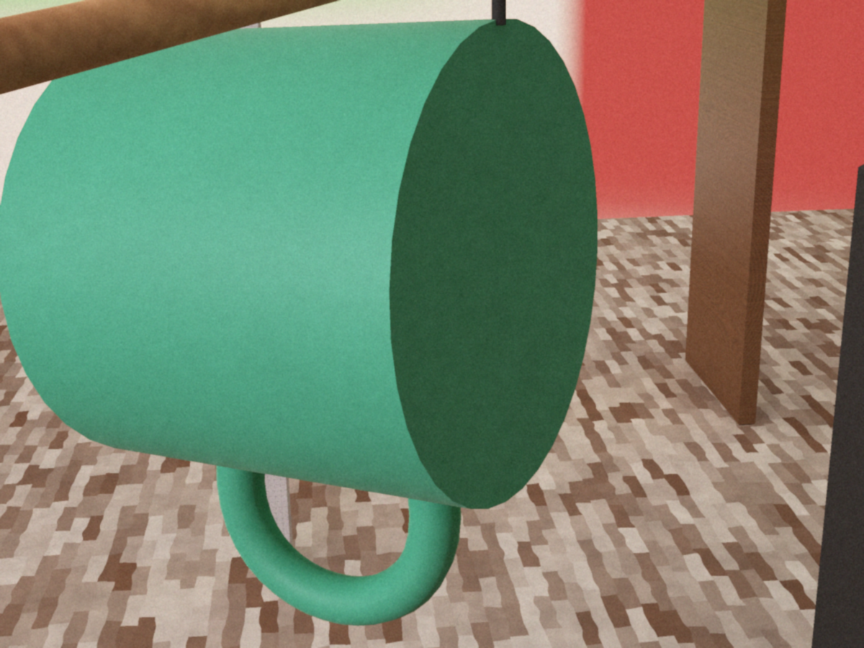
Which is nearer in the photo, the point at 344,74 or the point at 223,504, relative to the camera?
the point at 344,74

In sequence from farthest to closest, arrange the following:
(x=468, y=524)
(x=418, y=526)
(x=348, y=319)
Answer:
(x=468, y=524), (x=418, y=526), (x=348, y=319)

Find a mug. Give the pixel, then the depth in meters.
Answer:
(314, 273), 0.180 meters

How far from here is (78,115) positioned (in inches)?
8.24

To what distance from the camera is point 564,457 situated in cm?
244.0

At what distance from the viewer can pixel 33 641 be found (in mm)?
1856

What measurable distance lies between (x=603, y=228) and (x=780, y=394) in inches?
59.31

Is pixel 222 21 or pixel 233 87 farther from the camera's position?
pixel 233 87

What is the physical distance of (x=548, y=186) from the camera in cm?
22.2

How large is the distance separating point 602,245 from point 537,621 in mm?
2212

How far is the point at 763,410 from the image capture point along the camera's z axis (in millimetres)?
2650

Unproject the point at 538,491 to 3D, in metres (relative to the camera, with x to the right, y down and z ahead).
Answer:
(0.200, 0.315, 2.302)

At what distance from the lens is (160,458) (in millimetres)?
2469

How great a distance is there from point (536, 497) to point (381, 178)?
7.022 ft

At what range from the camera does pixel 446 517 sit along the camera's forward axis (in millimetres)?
230

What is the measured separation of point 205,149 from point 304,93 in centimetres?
1.8

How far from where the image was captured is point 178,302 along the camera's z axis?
19.4 centimetres

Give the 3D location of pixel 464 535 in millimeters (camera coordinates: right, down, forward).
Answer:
(57, 371, 2146)
